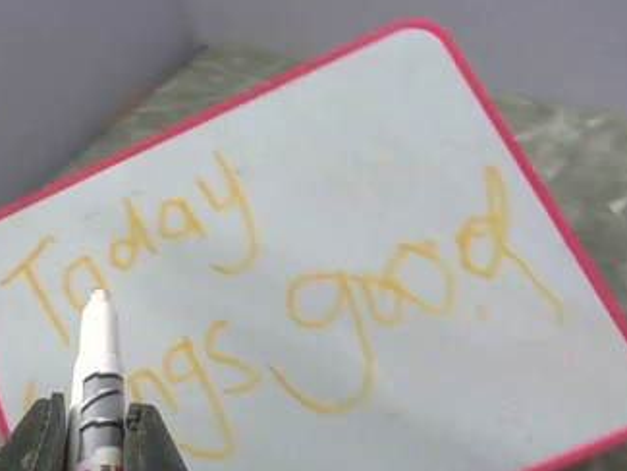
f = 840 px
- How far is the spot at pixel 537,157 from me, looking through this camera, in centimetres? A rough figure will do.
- 70 centimetres from the camera.
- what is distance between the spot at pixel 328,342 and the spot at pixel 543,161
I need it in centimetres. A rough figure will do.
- Approximately 28 centimetres.
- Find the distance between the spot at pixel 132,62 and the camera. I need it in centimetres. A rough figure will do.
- Estimated at 95 centimetres.
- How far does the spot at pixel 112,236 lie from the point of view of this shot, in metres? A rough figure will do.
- The camera is 0.52 metres from the spot at pixel 112,236.
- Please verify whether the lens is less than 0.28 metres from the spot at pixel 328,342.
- No
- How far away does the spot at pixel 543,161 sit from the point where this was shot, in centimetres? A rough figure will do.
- 69 centimetres or so.
